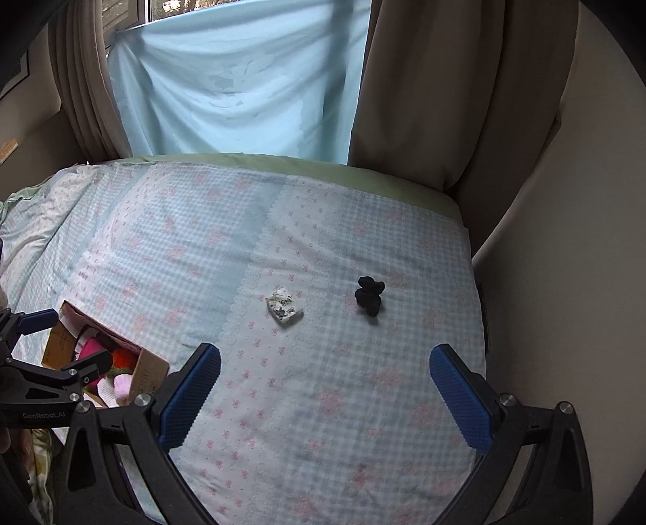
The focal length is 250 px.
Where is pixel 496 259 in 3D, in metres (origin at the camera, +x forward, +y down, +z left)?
(0.659, -0.055, -0.560)

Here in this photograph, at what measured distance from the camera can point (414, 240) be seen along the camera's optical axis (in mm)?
566

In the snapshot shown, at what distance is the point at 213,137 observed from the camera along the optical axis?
916mm

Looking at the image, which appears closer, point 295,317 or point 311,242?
point 295,317

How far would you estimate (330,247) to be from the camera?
542 mm

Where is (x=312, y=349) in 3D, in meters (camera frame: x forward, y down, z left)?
(0.424, 0.129, 0.019)

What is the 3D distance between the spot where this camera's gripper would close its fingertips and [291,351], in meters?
0.312

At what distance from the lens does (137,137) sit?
0.902 meters

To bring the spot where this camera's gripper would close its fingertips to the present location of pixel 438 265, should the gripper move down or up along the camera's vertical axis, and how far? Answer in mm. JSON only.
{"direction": "up", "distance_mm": 60}

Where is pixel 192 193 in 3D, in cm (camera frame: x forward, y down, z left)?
(62.9, -24.4, 38.3)

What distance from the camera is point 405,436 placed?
33.9 cm

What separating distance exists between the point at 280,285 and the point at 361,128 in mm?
527

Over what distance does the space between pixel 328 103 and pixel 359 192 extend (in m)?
0.423

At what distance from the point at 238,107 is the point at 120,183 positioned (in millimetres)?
565

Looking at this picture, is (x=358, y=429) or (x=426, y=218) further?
(x=426, y=218)

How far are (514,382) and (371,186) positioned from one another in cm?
66.6

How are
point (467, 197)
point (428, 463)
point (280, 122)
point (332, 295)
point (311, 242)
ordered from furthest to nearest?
point (280, 122), point (467, 197), point (311, 242), point (332, 295), point (428, 463)

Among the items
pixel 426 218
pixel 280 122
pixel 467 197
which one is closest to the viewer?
pixel 426 218

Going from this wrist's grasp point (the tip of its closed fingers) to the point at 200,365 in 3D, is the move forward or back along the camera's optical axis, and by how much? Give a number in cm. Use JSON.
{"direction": "back", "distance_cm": 3.9}

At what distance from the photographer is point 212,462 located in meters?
0.295

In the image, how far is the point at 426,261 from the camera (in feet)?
1.754

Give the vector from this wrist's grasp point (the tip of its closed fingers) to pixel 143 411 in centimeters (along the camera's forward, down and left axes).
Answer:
(-7.1, 1.0, 6.2)

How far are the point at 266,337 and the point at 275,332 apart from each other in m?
0.018

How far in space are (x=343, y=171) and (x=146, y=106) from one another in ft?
3.533

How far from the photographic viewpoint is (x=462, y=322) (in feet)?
1.481

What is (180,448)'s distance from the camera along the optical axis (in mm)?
298

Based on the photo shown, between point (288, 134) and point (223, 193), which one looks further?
point (288, 134)
